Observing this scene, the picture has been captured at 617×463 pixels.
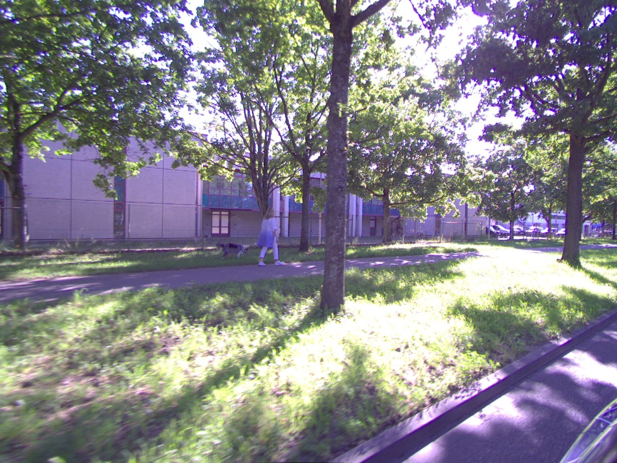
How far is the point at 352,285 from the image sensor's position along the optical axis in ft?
26.5

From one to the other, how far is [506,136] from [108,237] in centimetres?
2367

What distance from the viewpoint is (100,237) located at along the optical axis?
24.7 meters

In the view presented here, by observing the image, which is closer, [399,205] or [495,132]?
[495,132]

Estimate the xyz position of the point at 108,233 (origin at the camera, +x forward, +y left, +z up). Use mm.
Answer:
(25034, 13219, -129)

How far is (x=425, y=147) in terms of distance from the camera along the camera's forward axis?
20493mm

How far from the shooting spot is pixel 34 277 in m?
7.64

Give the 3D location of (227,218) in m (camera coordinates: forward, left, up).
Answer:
(38.42, 8.18, 1.30)

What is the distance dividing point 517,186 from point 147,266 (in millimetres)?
38111

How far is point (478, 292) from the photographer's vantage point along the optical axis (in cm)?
804

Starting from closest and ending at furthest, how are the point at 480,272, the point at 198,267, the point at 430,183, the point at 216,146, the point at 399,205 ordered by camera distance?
1. the point at 198,267
2. the point at 480,272
3. the point at 216,146
4. the point at 430,183
5. the point at 399,205

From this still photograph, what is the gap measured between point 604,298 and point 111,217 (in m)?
25.8

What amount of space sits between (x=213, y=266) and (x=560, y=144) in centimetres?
1544

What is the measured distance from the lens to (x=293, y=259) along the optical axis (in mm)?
12381

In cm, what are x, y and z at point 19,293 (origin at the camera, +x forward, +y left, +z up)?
(624, 479, -99)

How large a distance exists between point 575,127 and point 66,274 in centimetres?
1478

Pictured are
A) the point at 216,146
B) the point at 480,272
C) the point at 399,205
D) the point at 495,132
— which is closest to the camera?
the point at 480,272

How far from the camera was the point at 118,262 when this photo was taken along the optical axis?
10.2 metres

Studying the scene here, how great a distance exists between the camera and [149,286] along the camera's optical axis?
6816mm

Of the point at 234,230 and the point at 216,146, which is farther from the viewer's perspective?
the point at 234,230

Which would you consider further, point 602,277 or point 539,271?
point 539,271

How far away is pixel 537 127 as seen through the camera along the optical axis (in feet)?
39.7

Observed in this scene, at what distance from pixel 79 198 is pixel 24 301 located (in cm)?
2140
